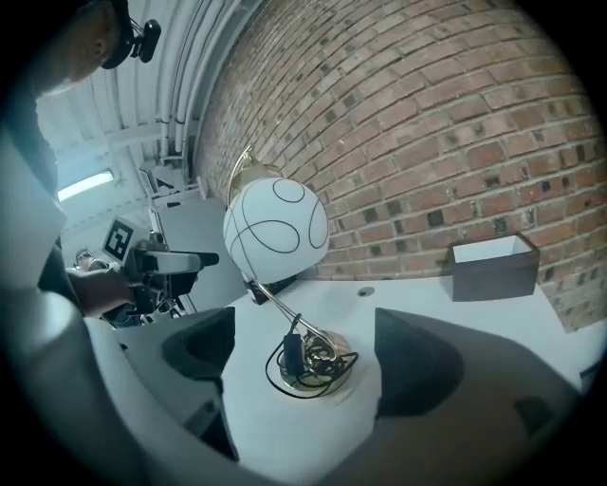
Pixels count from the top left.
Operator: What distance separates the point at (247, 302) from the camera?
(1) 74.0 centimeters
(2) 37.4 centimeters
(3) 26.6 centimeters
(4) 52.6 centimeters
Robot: 1
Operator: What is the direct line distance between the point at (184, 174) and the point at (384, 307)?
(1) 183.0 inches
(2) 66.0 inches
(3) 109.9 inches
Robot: 3
